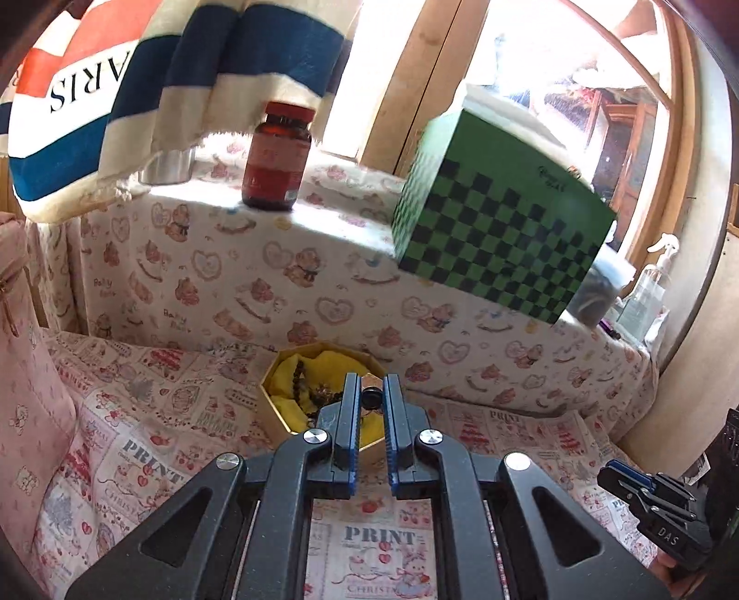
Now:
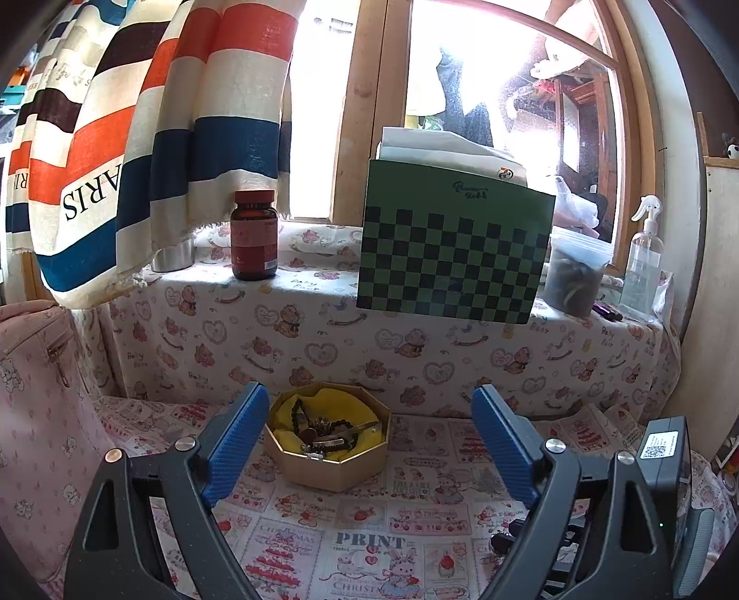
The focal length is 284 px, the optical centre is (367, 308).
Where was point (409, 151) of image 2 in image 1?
[492, 114]
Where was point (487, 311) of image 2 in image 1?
[527, 303]
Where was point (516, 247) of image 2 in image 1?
[571, 249]
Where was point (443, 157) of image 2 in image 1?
[522, 133]
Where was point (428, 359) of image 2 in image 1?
[448, 337]
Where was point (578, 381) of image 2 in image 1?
[570, 387]
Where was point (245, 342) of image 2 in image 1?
[241, 283]
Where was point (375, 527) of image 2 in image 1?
[385, 520]
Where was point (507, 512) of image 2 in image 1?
hidden
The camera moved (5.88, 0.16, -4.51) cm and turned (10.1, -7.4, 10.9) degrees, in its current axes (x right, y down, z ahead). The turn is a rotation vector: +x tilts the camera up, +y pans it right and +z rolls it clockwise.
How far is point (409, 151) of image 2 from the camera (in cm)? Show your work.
In image 1: (492, 114)
Lens distortion: too large to triangulate
Depth by eye ≈ 23.5 cm
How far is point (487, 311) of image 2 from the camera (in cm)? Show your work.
In image 1: (527, 303)
Lens distortion: too large to triangulate
Depth by eye ≈ 25.4 cm
